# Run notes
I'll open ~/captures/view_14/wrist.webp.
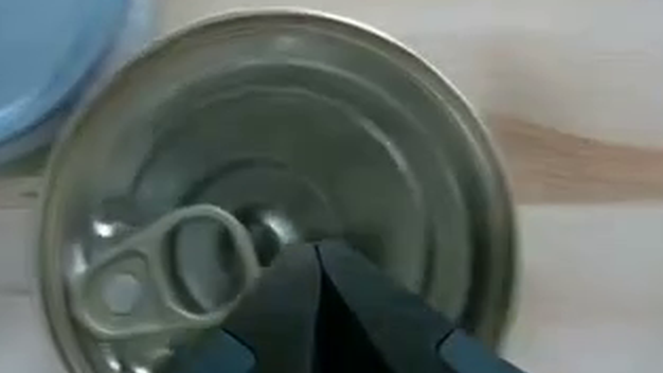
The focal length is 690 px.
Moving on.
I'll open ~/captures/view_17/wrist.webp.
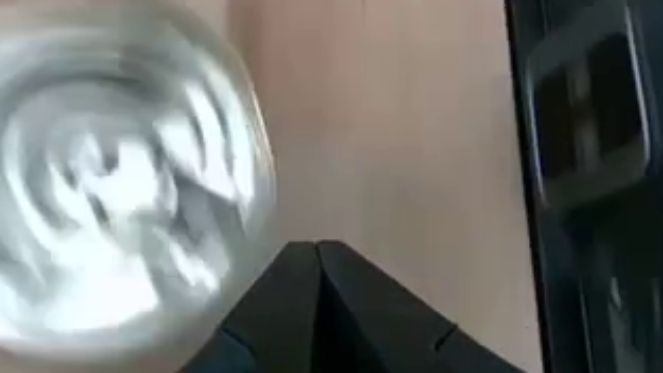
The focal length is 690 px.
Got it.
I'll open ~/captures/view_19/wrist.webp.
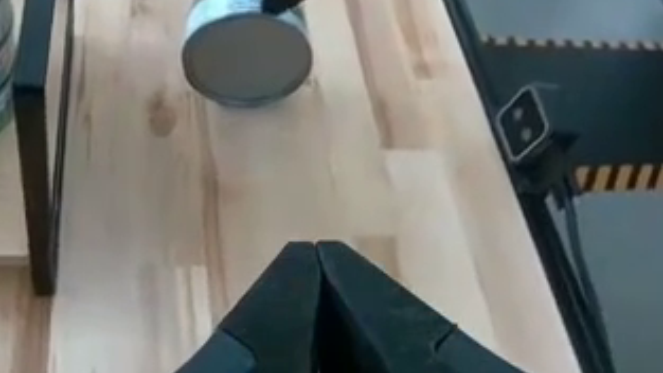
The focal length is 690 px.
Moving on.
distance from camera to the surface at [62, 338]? 0.352 m from the camera.
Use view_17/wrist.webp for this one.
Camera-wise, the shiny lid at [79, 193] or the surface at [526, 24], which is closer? The nearer one is the shiny lid at [79, 193].
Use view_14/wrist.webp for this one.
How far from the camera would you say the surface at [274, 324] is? Depth: 0.075 m.
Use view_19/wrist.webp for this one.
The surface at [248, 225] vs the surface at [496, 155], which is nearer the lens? Should be the surface at [248, 225].
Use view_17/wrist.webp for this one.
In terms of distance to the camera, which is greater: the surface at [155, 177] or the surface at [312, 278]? The surface at [155, 177] is the more distant one.
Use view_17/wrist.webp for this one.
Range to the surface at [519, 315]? About 0.205 m.
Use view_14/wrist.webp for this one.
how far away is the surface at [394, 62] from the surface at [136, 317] Just about 0.063 m.
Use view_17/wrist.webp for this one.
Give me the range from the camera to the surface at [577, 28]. 0.197 m or so.
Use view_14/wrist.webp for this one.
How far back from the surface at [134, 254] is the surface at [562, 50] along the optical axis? Depth difference is 0.057 m.
